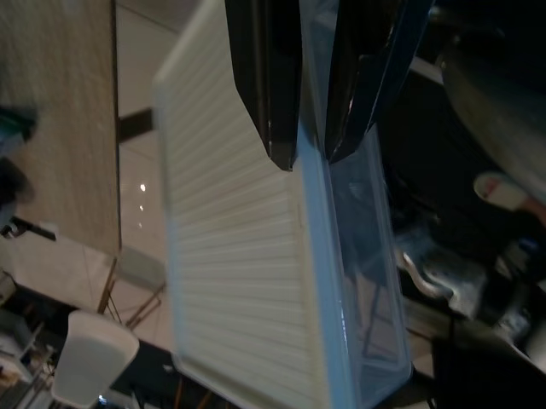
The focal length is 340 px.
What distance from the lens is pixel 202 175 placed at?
198 millimetres

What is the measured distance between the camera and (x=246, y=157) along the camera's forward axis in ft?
0.510

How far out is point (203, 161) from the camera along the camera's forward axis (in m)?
0.198

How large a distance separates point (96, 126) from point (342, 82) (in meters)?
0.407

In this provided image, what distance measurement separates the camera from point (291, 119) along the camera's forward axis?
0.078 m

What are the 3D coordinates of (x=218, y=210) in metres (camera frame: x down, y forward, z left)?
(0.000, 0.179, 0.029)

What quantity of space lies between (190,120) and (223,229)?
3.30 inches

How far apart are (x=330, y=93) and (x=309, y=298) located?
0.074 metres

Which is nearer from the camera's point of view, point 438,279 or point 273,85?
point 273,85

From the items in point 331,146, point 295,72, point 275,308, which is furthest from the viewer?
point 275,308

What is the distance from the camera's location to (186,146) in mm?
221

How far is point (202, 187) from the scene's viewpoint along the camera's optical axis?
0.650 feet

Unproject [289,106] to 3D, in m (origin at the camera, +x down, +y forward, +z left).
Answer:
(-0.022, 0.074, -0.004)

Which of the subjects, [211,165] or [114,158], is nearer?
[211,165]

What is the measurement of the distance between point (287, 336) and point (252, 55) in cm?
10.9

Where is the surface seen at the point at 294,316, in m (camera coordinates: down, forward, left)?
(0.042, 0.131, -0.008)

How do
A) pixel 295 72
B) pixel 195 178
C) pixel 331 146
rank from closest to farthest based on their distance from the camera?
1. pixel 295 72
2. pixel 331 146
3. pixel 195 178

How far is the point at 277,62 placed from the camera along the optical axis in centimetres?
6.5

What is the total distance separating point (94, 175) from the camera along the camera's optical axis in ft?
1.555

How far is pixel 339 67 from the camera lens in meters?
0.071

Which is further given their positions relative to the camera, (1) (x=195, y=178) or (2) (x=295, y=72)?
(1) (x=195, y=178)

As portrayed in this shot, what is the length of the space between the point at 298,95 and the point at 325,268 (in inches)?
2.21

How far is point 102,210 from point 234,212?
44.3cm
